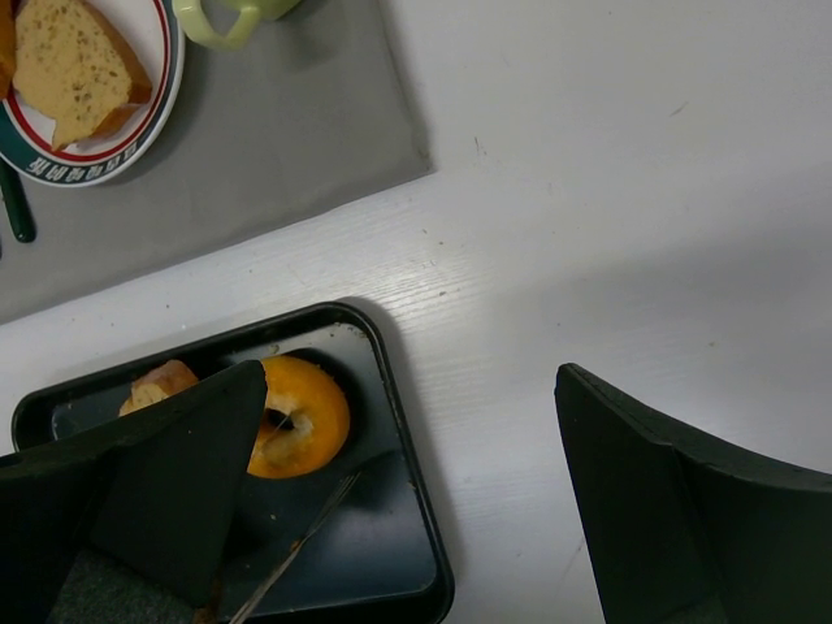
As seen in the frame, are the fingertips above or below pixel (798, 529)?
In the frame, the fingertips are above pixel (798, 529).
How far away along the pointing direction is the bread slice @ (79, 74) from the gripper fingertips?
Roughly 27.6 centimetres ahead of the tips.
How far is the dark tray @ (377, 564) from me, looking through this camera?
Roughly 37.6 centimetres.
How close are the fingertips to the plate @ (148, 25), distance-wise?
37.1 centimetres in a straight line.
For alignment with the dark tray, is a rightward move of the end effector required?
No.
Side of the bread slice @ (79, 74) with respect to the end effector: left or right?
The answer is left.
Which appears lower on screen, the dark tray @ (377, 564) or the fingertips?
In the 2D image, the dark tray @ (377, 564) appears lower than the fingertips.
